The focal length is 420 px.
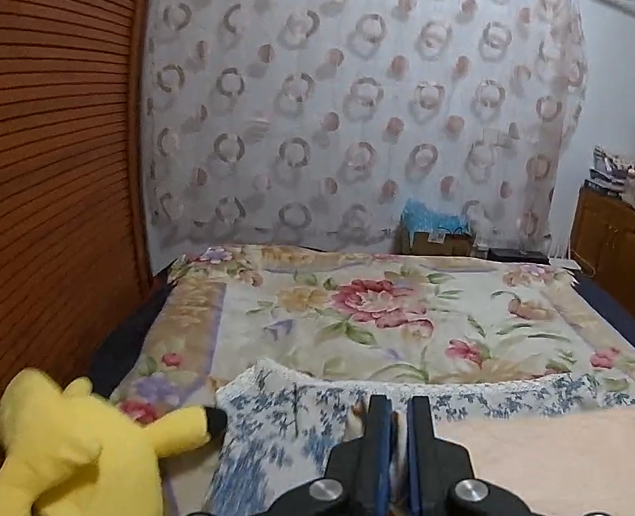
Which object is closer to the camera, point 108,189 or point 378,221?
point 108,189

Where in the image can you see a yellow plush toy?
(69, 514)

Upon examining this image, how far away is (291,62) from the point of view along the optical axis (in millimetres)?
1815

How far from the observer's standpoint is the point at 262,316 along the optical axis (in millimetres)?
1056

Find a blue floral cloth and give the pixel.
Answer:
(271, 440)

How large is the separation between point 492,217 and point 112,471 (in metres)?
2.066

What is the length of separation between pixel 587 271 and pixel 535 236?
0.373 metres

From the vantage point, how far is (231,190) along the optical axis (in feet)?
6.676

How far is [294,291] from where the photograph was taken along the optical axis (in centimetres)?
119.9

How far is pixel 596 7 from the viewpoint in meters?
1.600

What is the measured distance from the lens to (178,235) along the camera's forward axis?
2.113m

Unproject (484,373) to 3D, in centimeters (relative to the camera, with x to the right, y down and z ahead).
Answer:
(36.1, 25.2, 82.8)

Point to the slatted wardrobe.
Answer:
(21, 156)

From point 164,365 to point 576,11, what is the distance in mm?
2394

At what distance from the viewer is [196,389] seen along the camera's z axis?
28.17 inches

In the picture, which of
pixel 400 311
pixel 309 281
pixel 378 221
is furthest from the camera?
pixel 378 221

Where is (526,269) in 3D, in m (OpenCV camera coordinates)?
(0.766, 0.031, 1.393)

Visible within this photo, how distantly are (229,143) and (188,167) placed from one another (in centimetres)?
24.3

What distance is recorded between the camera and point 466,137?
1.932m

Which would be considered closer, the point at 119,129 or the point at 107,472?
the point at 107,472
